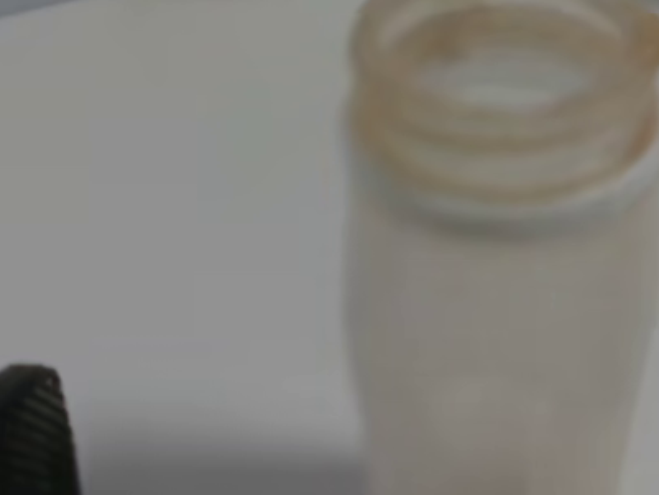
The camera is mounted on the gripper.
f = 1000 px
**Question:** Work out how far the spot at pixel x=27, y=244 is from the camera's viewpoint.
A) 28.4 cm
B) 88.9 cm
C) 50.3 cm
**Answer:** A

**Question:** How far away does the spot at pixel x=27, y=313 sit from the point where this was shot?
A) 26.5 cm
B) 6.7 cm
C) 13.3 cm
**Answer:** A

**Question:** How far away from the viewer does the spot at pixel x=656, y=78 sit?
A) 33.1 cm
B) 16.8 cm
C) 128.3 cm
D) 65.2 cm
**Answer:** A

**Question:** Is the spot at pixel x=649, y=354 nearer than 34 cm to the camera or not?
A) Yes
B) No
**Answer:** A

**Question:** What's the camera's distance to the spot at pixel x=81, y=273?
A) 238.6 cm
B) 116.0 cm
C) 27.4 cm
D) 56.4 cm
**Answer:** C

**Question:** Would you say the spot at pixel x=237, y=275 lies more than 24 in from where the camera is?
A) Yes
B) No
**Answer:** B

